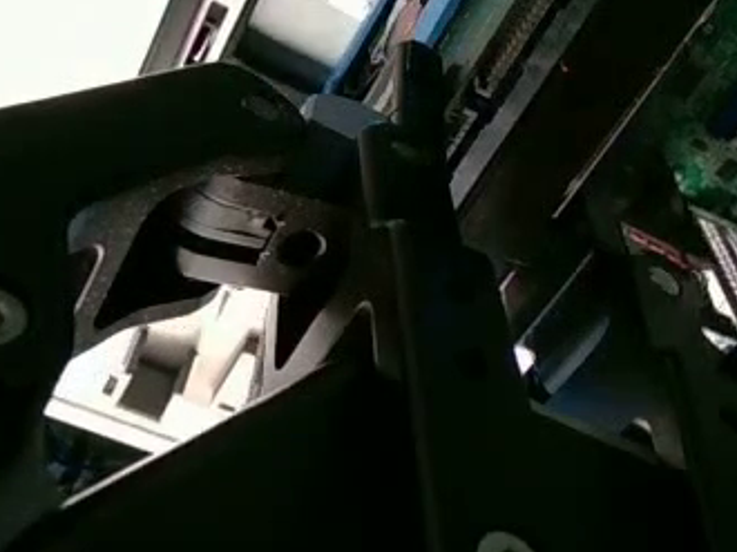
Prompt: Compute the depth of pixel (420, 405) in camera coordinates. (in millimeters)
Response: Approximately 79 mm.

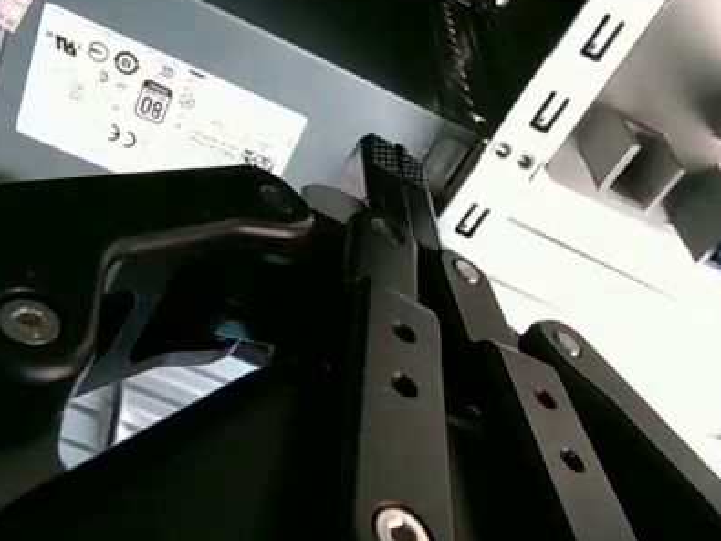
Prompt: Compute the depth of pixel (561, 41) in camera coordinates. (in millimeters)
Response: Approximately 174 mm.

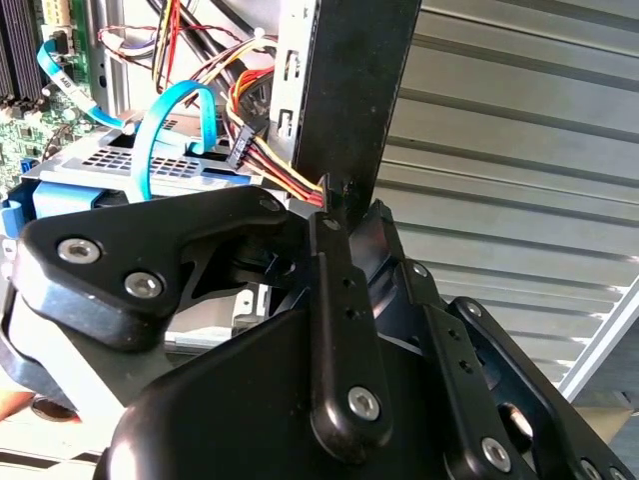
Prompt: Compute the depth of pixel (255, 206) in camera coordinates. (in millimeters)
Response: Approximately 112 mm.

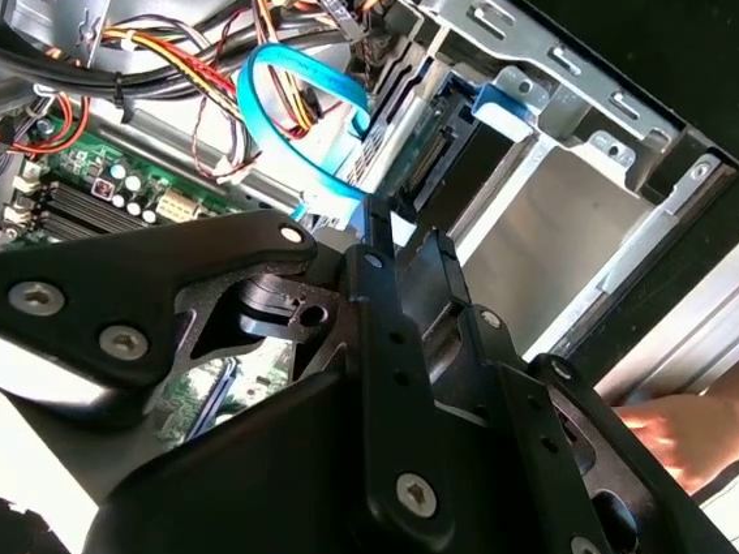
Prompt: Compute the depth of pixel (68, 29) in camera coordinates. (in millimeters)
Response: Approximately 217 mm.

